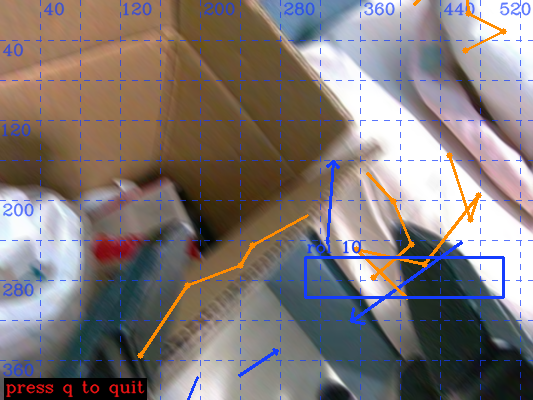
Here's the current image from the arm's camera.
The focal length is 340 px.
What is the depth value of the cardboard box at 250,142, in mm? Depth: 323 mm.
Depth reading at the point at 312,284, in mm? It's 500 mm away.
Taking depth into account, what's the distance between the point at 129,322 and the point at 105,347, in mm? I get 6 mm.
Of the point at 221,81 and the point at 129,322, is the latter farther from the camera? no
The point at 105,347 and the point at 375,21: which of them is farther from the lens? Looks like the point at 375,21.
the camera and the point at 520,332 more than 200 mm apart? no
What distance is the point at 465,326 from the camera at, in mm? I'd say 71 mm.
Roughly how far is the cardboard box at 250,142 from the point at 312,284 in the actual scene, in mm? roughly 266 mm
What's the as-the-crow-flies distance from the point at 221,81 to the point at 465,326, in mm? About 281 mm apart.
